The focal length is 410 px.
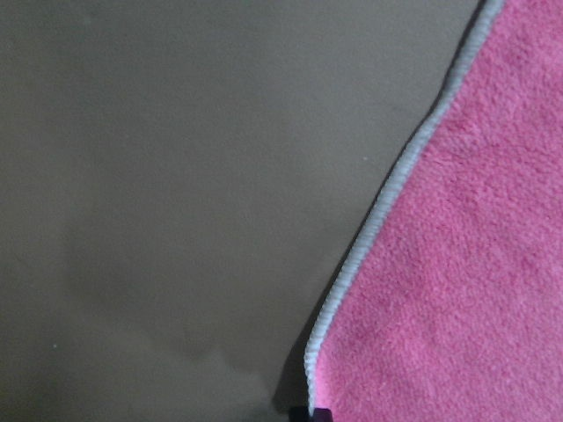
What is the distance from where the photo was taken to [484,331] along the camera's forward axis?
16.1 centimetres

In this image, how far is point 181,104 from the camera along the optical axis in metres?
0.155

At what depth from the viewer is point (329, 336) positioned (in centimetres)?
16.1

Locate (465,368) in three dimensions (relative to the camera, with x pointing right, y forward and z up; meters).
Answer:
(0.073, 0.162, -0.062)

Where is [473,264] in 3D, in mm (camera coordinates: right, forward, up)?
(74, 157, -20)

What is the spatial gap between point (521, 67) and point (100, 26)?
156mm

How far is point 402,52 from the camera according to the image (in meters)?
0.152

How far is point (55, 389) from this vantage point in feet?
0.553

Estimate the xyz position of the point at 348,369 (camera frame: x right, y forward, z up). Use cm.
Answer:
(2.7, 16.3, -6.2)

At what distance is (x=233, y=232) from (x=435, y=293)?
8.2cm

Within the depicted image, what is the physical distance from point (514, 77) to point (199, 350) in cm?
16.0

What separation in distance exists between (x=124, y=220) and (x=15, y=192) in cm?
4.4

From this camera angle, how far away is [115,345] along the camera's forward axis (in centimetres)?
16.6

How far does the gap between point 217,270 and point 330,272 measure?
0.147ft

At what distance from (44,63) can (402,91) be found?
135mm

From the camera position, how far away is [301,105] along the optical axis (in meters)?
0.155

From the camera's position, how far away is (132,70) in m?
0.154

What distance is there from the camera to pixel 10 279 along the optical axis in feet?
0.535
